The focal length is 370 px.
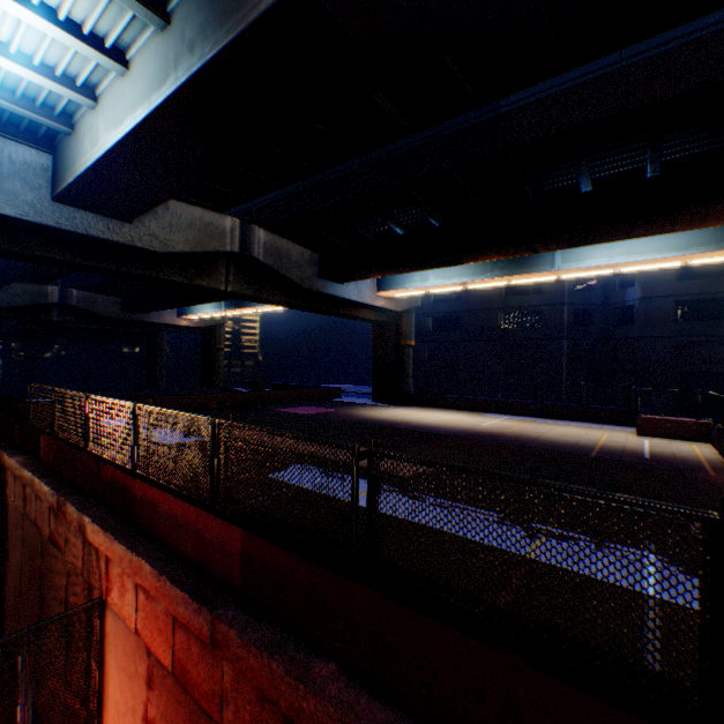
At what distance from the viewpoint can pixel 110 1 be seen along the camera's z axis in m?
6.40

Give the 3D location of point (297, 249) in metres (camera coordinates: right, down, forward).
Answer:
(-3.24, -5.65, 18.56)

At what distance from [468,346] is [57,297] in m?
37.2

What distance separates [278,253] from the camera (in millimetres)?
17630

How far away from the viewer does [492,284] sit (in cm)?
2055

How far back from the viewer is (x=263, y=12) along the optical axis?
16.4 feet

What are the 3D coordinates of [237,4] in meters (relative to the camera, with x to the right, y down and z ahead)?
(-1.79, -5.16, 5.34)

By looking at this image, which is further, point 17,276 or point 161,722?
point 17,276

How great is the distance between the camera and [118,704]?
6.28m

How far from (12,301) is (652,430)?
4359 centimetres

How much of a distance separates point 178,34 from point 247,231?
10195 millimetres

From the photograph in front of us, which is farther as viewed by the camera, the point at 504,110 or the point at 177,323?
the point at 177,323

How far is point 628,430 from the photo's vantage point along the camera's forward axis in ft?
61.1

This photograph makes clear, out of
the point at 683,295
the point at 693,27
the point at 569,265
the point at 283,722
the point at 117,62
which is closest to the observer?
the point at 283,722

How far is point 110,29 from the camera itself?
23.3 feet

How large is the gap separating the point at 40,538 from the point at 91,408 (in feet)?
14.7

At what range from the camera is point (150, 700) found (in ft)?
18.2

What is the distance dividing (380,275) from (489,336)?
64.1ft

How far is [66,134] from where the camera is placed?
9793mm

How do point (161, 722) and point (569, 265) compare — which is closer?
point (161, 722)

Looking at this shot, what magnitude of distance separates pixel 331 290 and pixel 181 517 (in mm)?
16543

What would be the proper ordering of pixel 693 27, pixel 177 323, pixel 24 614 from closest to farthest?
1. pixel 693 27
2. pixel 24 614
3. pixel 177 323

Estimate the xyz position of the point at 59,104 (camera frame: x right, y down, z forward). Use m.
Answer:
(-7.51, -6.41, 9.17)
